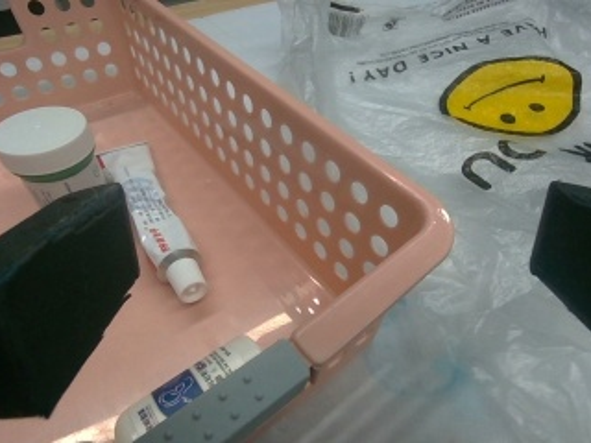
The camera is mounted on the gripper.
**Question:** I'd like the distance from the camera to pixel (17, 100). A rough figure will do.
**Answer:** Pixel (17, 100) sits about 27 centimeters away.

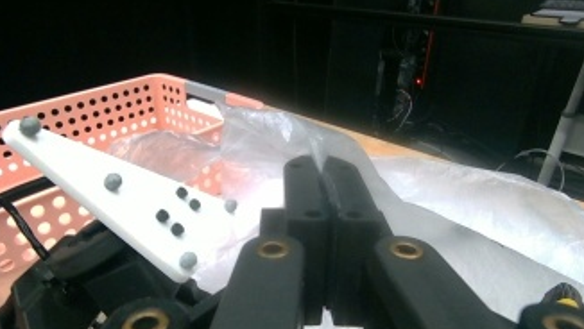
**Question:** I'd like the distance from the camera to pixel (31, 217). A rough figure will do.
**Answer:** Pixel (31, 217) sits about 27 centimeters away.

